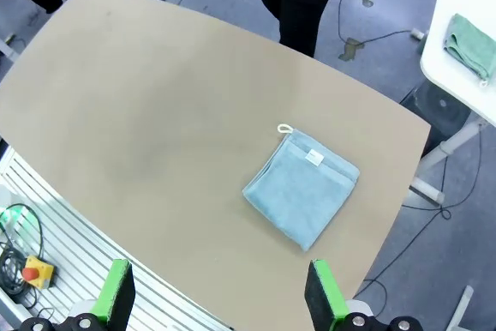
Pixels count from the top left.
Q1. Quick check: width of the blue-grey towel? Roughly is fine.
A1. Just about 17 cm.

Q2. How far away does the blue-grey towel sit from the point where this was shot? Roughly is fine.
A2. That's 59 cm.

